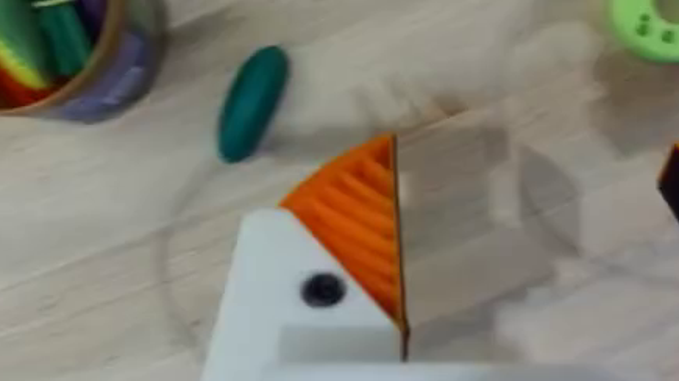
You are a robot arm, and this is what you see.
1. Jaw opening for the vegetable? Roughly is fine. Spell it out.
Four centimetres
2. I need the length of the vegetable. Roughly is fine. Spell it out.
Nine centimetres
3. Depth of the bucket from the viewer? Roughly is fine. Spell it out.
Thirty-six centimetres
